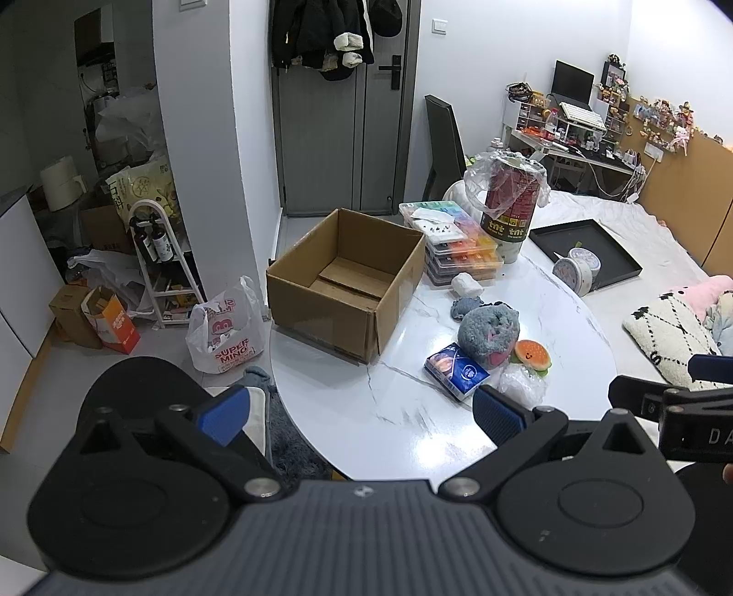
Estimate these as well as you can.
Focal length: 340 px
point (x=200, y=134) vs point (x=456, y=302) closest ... Point (x=456, y=302).
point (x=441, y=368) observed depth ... 42.1 cm.
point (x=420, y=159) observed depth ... 197.5 cm.
